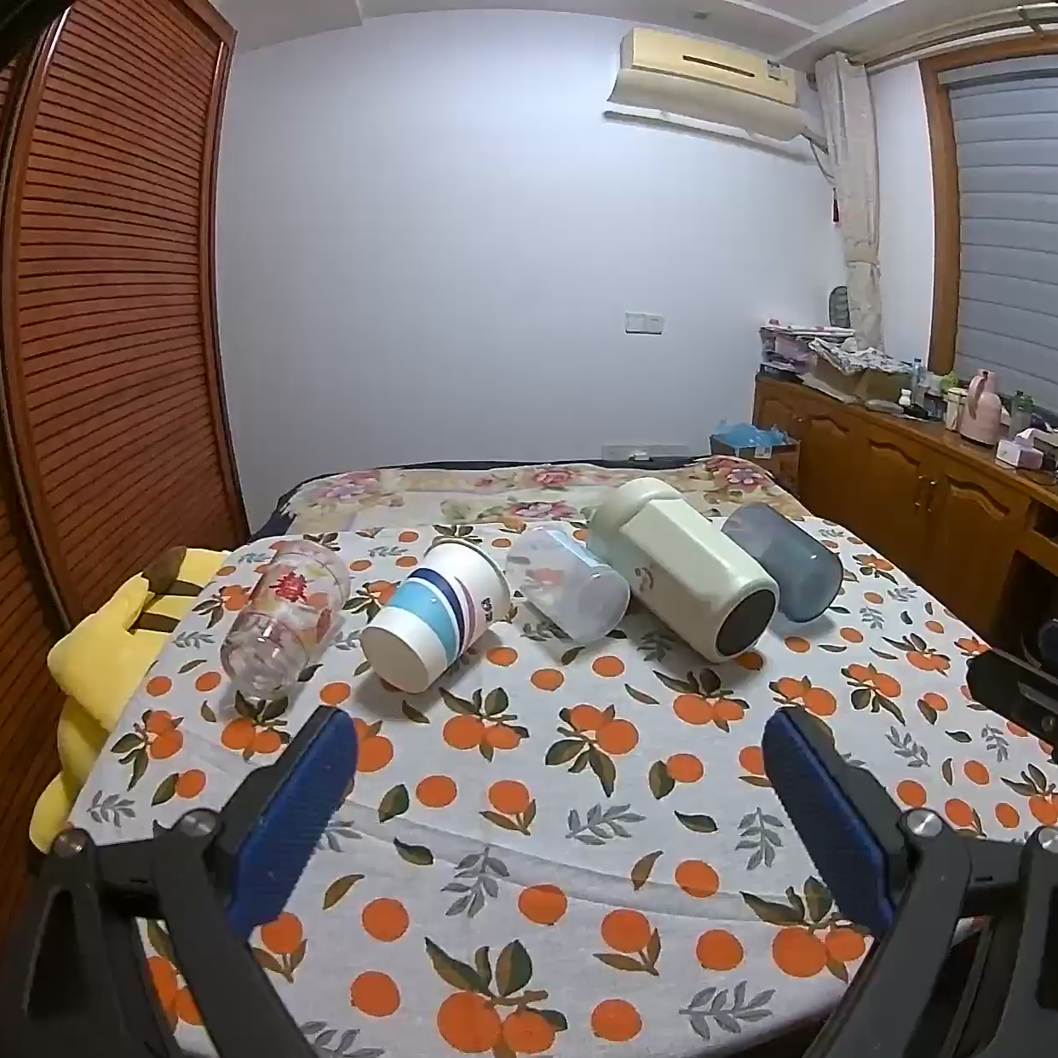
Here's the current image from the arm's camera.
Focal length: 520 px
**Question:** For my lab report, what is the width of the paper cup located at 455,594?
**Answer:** approximately 2.2 inches

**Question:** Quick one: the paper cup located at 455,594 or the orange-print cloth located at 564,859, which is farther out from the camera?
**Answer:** the paper cup

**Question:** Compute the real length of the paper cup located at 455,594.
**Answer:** approximately 4.0 inches

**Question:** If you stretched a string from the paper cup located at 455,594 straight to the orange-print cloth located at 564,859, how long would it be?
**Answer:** approximately 6.5 inches

